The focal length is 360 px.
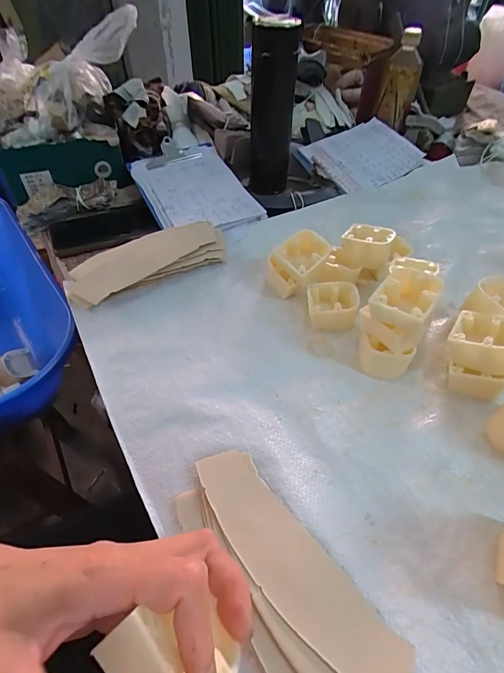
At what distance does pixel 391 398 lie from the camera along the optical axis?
0.358 m

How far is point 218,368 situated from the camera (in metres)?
0.373

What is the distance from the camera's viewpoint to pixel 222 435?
0.322 m

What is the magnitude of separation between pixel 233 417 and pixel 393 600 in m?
0.178

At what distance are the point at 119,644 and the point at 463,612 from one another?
23.1 centimetres

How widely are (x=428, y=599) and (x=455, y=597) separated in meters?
0.019

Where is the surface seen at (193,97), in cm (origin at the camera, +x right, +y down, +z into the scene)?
(-10.2, -41.5, 63.1)

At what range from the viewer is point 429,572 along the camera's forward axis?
26.1 cm

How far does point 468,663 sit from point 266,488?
0.163 meters

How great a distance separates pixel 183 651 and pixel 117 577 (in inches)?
1.47

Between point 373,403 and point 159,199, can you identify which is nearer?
point 373,403

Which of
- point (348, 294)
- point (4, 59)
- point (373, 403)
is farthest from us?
point (4, 59)

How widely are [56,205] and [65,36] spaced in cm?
131.2

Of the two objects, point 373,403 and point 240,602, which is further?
point 373,403

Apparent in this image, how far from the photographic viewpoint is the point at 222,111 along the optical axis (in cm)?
65.9

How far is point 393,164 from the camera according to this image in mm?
680

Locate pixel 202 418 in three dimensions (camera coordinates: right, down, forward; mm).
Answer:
(-45, 75, 334)

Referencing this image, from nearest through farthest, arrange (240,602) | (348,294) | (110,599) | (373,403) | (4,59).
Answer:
(110,599)
(240,602)
(373,403)
(348,294)
(4,59)

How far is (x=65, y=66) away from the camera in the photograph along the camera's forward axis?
0.544 metres

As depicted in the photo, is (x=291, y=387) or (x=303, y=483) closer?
(x=303, y=483)

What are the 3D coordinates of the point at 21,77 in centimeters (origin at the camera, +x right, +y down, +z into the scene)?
(-34.7, -39.0, 54.7)

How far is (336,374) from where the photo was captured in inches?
14.91

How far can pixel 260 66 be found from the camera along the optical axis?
53.1 centimetres
